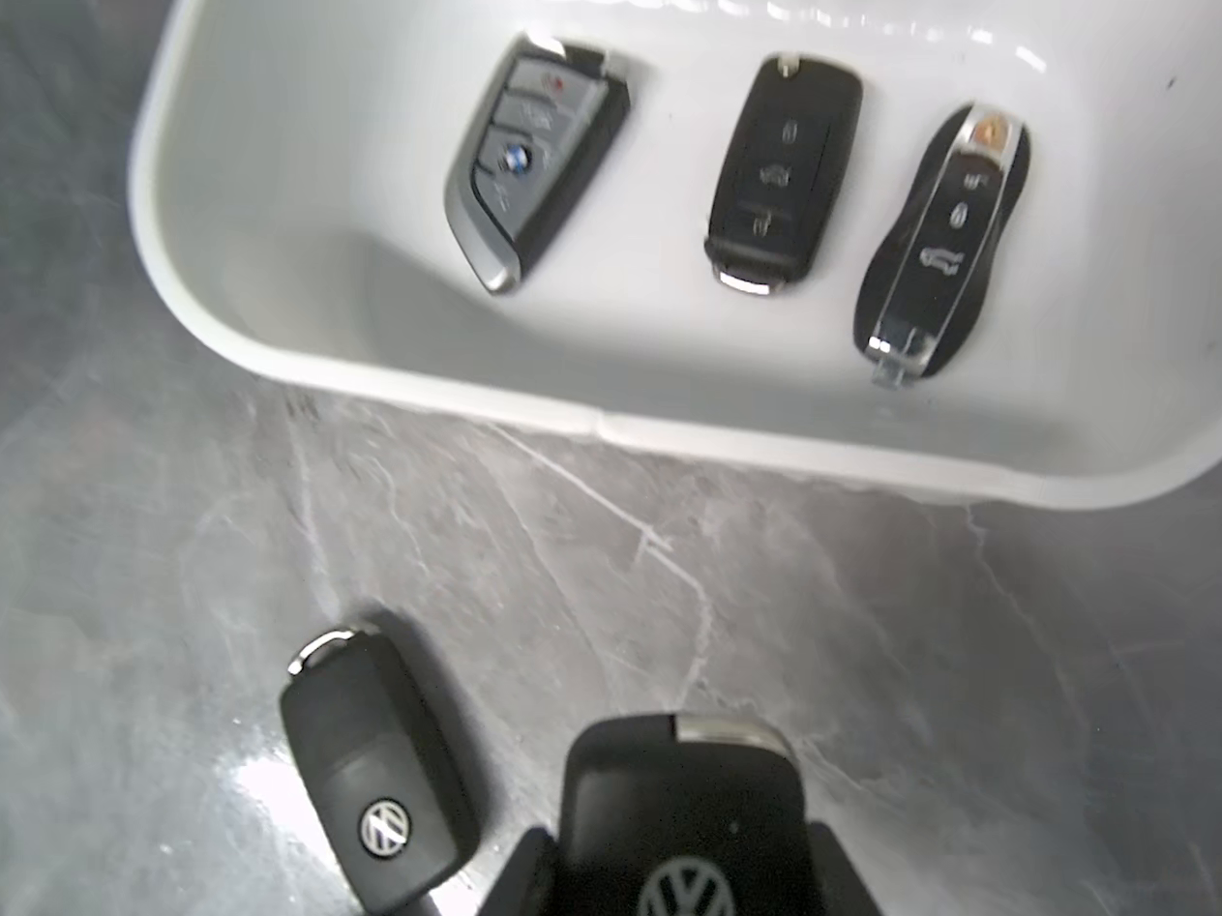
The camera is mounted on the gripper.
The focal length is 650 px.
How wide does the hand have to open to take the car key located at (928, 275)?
0.028 metres.
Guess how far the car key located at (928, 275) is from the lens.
0.173 metres.
